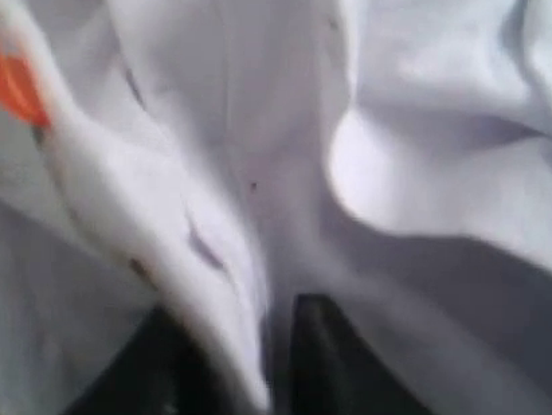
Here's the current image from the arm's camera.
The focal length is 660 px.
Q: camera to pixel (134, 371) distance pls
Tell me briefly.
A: Around 3.5 inches.
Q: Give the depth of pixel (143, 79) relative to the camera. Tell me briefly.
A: Approximately 5.0 inches.
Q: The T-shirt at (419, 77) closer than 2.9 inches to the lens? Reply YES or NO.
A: NO
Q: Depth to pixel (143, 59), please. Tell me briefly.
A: Close to 5.0 inches.
